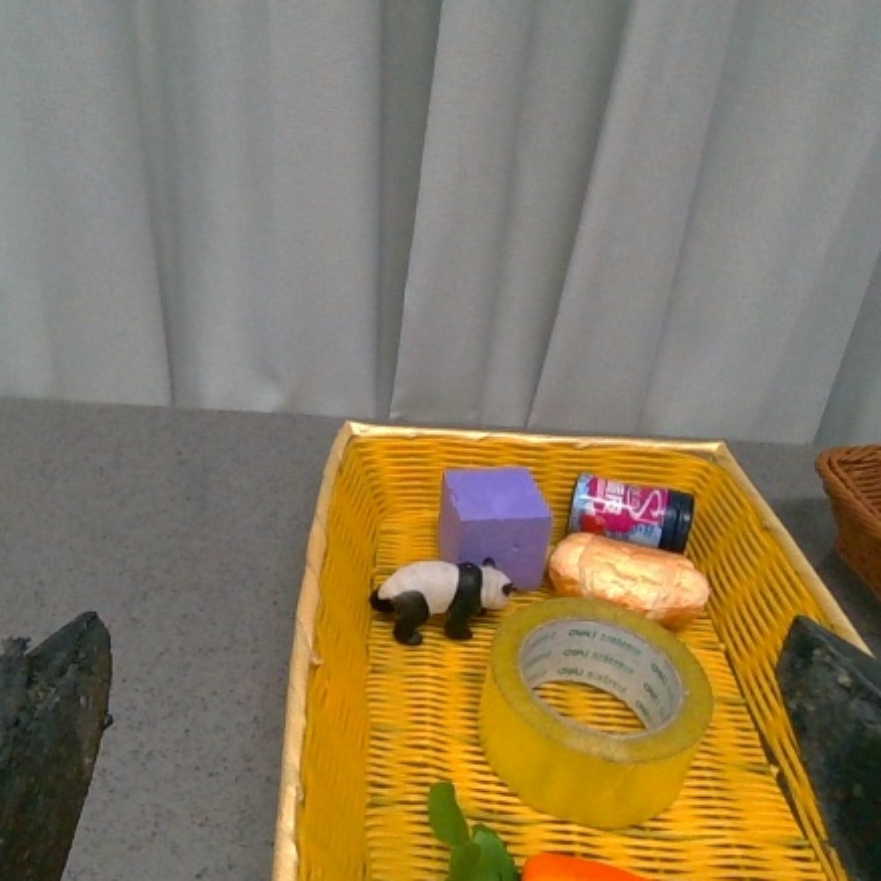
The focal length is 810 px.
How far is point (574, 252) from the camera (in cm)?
62.6
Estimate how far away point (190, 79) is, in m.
0.59
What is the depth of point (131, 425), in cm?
70.2
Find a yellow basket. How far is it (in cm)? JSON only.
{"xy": [385, 715], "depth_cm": 43.8}
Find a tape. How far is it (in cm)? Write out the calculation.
Position in the image: (580, 773)
Endpoints: (486, 677), (696, 747)
Apparent size = sqrt((696 - 486)^2 + (747 - 677)^2) = 221 px
Actual size ≈ 10.1 cm
Distance from the camera = focal length * actual size / apparent size = 810 * 10.1 / 221 = 37.0 cm
